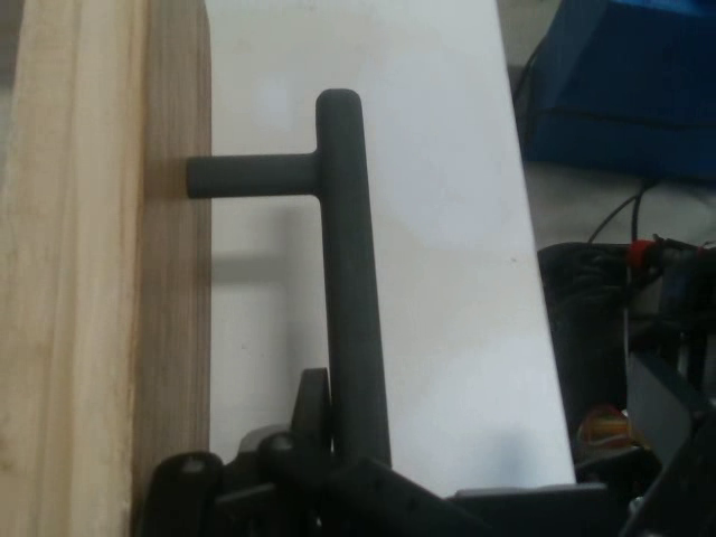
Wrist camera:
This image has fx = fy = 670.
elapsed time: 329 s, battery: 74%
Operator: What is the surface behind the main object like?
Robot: A plain white, flat surface
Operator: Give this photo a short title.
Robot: Gripper at a dark bar handle
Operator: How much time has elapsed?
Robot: The elapsed time is 329 seconds.
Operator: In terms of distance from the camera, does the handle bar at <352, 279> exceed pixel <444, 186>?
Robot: no
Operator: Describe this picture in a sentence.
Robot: A dark bar handle sticks out from the side of a piece of wood above a white surface, with black gripper parts at the bottom and a blue object and some cables off to the right.
